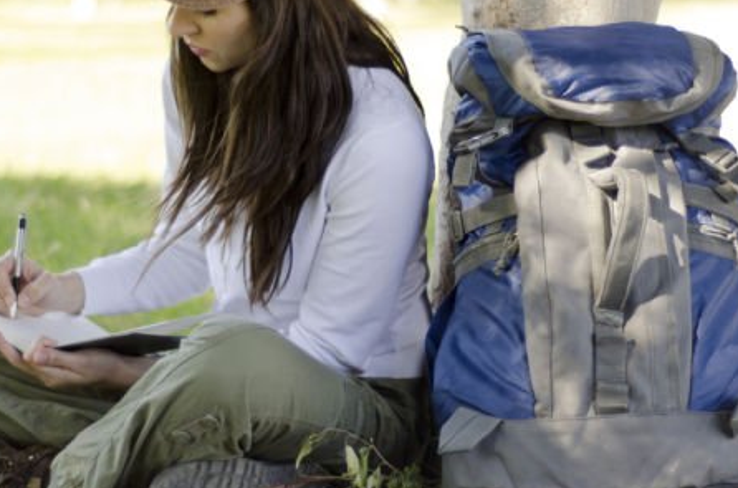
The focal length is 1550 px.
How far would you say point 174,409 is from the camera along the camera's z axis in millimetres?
3324

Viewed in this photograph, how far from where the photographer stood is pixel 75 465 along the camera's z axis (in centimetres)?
348

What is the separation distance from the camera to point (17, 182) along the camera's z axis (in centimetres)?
948

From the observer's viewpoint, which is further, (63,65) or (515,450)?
(63,65)

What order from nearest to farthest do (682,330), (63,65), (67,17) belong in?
(682,330) → (63,65) → (67,17)

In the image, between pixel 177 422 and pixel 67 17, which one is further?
pixel 67 17

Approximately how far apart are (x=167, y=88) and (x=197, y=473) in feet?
3.38

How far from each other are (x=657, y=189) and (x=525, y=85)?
35 cm

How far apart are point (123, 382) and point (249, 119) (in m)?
0.74

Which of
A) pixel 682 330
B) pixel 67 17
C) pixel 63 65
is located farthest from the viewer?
pixel 67 17

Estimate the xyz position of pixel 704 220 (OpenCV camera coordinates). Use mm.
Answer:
(705, -49, 3280)

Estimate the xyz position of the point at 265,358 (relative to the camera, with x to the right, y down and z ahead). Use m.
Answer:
(-0.22, 0.24, 3.34)

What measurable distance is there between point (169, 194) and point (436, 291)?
0.88 metres

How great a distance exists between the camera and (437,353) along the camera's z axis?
3.44 m

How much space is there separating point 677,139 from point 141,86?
49.3 ft

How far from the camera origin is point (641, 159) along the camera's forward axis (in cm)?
320

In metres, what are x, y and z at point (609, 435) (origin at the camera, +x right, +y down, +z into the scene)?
(0.49, 0.39, 3.16)

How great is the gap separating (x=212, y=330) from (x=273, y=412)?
0.22 meters

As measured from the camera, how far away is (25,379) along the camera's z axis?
12.8 ft

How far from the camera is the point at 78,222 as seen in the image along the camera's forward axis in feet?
26.5

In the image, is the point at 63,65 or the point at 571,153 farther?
the point at 63,65

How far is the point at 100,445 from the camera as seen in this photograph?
3.44m

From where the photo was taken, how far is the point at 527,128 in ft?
10.8
